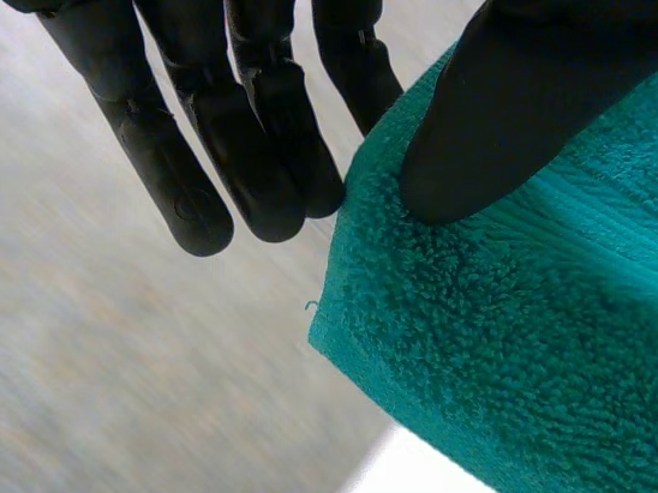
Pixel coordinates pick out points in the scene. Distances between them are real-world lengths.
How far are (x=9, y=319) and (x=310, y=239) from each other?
1.374ft

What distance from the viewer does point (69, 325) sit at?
62.8 cm

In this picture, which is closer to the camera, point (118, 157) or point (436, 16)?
point (118, 157)

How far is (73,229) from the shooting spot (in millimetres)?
641

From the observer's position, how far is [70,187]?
645 millimetres

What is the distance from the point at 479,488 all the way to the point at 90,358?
1.665 feet

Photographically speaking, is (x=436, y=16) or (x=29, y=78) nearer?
(x=29, y=78)

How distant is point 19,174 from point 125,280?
19.9cm

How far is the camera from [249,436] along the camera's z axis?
669 mm

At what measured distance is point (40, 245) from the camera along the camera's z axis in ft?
2.063

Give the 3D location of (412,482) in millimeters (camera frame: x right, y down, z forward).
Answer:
(102, 291, 575)

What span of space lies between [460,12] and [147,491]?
90.4 centimetres

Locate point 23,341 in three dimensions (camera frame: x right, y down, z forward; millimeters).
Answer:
(-400, 125, 612)

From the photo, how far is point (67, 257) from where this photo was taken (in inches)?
25.02

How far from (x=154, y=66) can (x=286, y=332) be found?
437 mm

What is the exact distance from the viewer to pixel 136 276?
2.146 feet

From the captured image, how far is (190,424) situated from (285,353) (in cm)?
16.2

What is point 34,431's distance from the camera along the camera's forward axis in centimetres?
60.6

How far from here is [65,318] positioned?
62.7 centimetres

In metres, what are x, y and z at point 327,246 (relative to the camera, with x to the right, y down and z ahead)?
(-0.003, 0.000, 0.725)

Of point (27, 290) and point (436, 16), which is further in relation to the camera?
point (436, 16)
